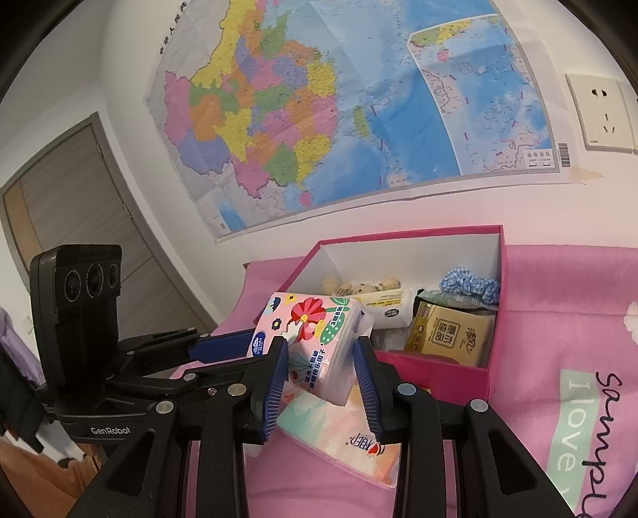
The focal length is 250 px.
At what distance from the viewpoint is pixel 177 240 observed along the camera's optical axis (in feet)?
3.79

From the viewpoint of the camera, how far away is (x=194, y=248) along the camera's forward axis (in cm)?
101.6

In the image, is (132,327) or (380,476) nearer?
(380,476)

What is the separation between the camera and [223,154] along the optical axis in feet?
1.58

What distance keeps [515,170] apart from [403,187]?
0.16m

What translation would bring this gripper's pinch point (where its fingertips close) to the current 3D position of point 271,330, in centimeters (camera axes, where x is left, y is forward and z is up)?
(3.1, 1.6, 0.5)

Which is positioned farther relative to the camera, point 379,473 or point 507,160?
point 507,160

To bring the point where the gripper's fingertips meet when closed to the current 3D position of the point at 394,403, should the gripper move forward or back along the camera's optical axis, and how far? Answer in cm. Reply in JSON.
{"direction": "back", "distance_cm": 5.7}

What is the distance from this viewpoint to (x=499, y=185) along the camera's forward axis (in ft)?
0.73

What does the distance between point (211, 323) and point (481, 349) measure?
5.166 feet

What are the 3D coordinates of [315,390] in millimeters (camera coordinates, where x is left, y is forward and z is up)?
(3, 113, -55)

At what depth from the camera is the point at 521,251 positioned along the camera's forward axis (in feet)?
0.76

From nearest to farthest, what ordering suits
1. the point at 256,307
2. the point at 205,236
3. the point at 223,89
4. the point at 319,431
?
the point at 319,431 < the point at 223,89 < the point at 256,307 < the point at 205,236

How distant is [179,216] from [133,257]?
550 mm

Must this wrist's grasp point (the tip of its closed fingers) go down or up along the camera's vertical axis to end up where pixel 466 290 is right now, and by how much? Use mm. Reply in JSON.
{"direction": "up", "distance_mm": 24}

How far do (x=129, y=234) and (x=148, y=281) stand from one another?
1.008 feet

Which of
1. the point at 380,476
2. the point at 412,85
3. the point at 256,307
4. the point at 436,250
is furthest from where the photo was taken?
the point at 256,307

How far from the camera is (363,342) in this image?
0.11 metres

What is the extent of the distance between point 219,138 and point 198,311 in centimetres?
122.4

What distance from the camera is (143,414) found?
2.76 inches

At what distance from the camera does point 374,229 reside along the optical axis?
392mm

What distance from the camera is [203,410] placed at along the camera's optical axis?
2.70 inches

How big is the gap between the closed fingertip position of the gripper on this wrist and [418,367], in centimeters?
8.8

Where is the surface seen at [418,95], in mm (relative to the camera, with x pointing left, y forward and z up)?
(-114, 210, 213)

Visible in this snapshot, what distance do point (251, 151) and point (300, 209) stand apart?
0.517 ft

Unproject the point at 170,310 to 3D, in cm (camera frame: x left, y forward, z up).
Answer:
(91.3, 128.2, -19.4)
